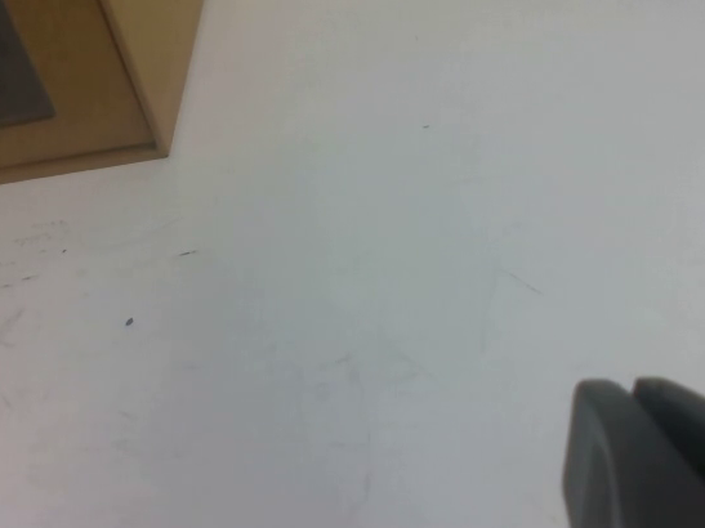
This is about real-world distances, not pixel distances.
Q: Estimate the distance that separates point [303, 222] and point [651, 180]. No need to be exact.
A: Around 0.16 meters.
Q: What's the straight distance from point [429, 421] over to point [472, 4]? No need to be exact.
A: Around 0.33 meters.
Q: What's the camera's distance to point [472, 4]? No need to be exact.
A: Around 0.52 meters.
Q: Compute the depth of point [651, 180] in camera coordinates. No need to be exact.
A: Around 0.36 meters.
